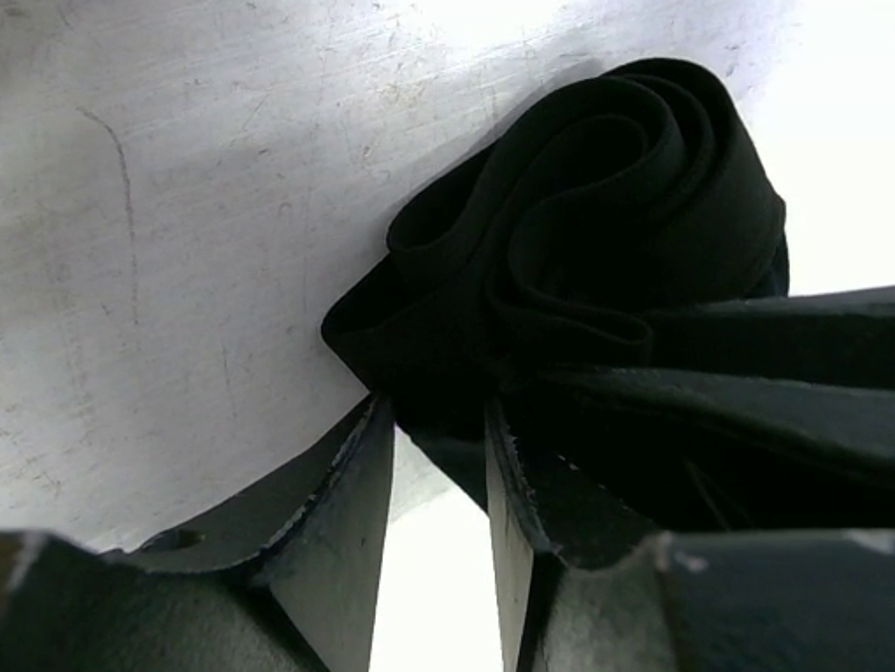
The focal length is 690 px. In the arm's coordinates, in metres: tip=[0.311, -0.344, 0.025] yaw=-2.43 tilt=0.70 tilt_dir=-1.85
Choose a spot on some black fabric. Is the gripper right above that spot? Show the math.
Black fabric: at (625, 204)
Going straight down, the gripper lands at: (440, 404)
Gap right in the picture: about 0.030 m
Gap up in the picture: about 0.045 m
Picture right, in the arm's axes = (cos(yaw), sin(yaw)) = (cos(-2.43), sin(-2.43)) = (-0.757, -0.653)
Picture up, in the arm's axes = (-sin(yaw), cos(yaw)) = (0.653, -0.757)
Move = gap right * picture right + gap up * picture up = 0.030 * (-0.757, -0.653) + 0.045 * (0.653, -0.757) = (0.007, -0.054) m
New position = tip + move = (0.311, -0.344) + (0.007, -0.054) = (0.318, -0.398) m
Distance to move = sqrt(0.007^2 + (-0.054)^2) = 0.054 m
Lined up (within 0.02 m)? 0.054 >= 0.02, so no
